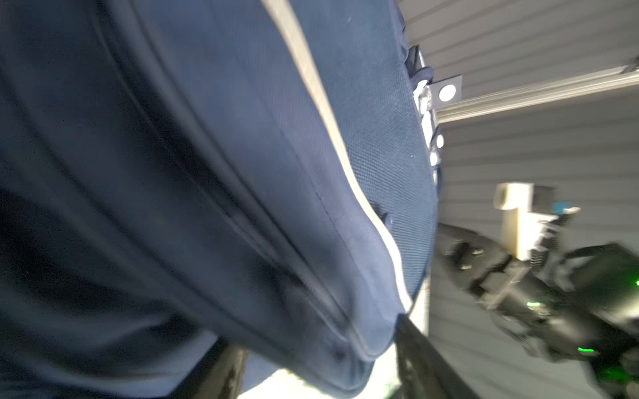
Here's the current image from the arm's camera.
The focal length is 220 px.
3D distance between the surface at [215, 88] and the surface at [376, 119]	0.085 metres
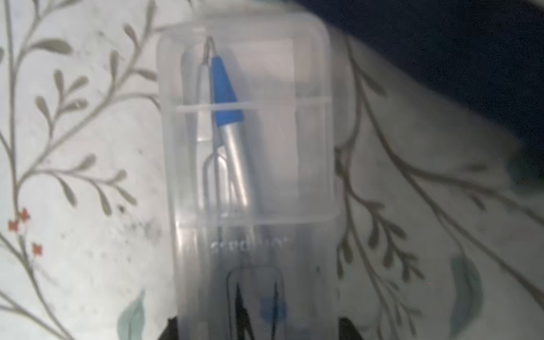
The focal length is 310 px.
3D distance between the surface at [452, 304] and the surface at [117, 253]	0.105 metres
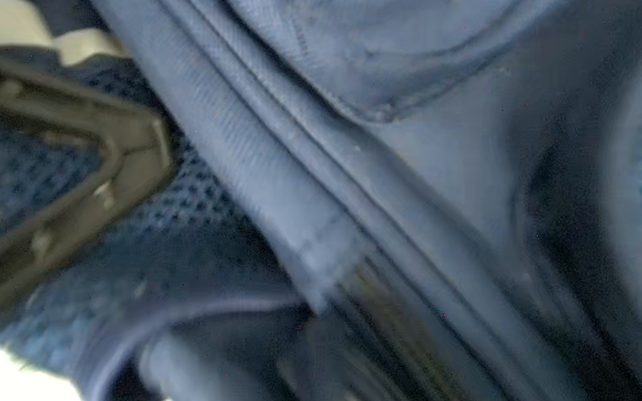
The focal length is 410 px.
3D distance between the surface at [217, 366] and the surface at [538, 1]	0.087 metres
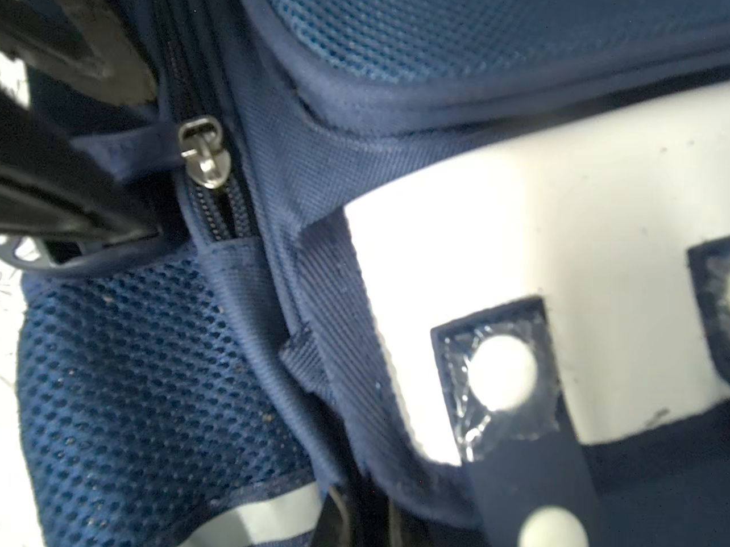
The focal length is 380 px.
3D distance between the surface at [422, 78] and the surface at [309, 68]	0.021 metres
